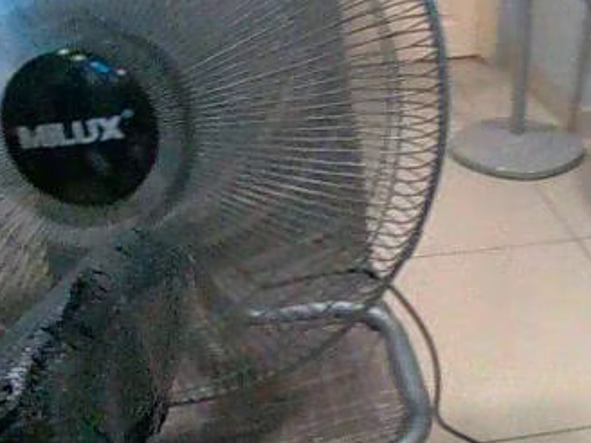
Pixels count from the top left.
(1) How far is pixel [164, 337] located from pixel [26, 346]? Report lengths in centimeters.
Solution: 2.2 centimetres.
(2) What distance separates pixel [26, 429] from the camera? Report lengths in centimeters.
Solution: 6.7 centimetres.
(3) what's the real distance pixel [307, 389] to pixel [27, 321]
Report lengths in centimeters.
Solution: 59.7 centimetres.
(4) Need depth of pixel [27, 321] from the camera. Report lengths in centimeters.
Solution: 7.7 centimetres.
